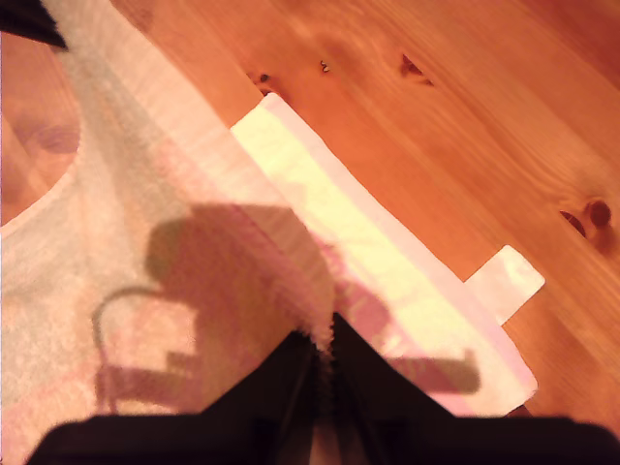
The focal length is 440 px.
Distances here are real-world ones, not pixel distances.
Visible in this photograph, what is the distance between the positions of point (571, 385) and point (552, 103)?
0.555ft

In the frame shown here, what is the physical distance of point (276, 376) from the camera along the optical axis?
0.092 m

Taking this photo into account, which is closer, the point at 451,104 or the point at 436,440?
the point at 436,440

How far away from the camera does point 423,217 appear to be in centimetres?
25.5

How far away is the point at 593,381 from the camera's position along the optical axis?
22.9 centimetres

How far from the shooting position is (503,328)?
237mm

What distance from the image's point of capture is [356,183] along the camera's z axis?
0.261m

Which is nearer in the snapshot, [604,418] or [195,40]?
[604,418]

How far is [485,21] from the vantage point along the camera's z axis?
0.976 ft

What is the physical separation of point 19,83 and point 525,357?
0.341 m

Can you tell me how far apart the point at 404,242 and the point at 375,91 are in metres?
0.101

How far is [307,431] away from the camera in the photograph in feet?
0.344

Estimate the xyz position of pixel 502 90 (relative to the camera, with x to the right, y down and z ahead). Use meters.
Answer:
(0.118, -0.090, 0.282)

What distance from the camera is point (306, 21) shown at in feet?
0.973

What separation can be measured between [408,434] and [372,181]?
8.47 inches

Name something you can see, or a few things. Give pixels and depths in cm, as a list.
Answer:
- small white tag (504, 281): 24.4 cm

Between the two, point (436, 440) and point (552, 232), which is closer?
point (436, 440)

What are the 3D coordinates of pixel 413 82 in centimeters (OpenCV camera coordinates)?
(6.2, -9.6, 28.3)
